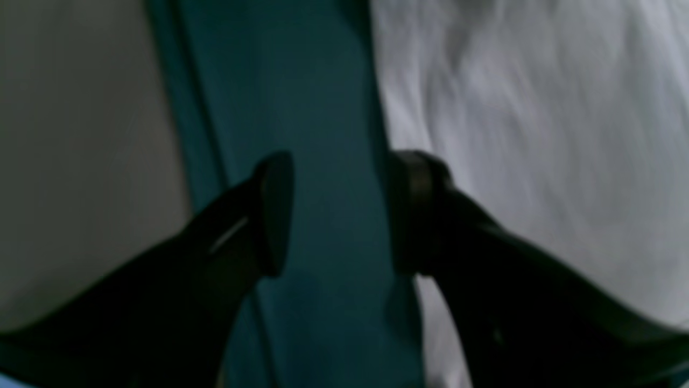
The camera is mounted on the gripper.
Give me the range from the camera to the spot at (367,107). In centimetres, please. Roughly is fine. ~20 cm.
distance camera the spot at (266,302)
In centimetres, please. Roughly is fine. ~20 cm.
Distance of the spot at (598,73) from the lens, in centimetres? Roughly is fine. ~22 cm.
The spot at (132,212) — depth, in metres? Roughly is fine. ~0.19 m.
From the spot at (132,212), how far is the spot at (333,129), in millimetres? ~143 mm.
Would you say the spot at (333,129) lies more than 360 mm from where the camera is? Nope.
